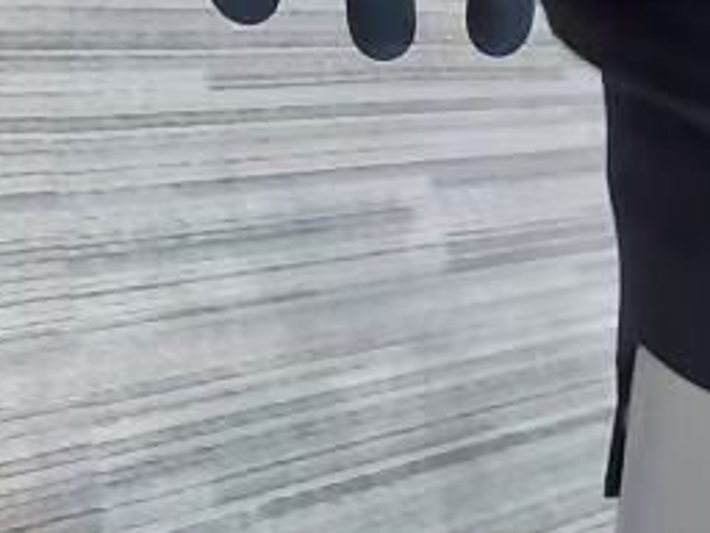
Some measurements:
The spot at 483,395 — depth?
26.2 inches from the camera.

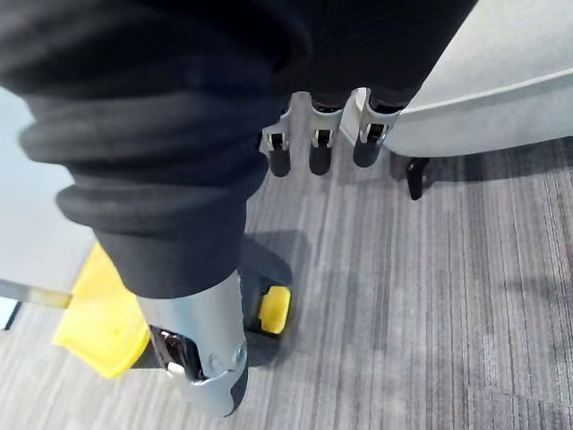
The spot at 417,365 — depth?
21.2 inches from the camera.

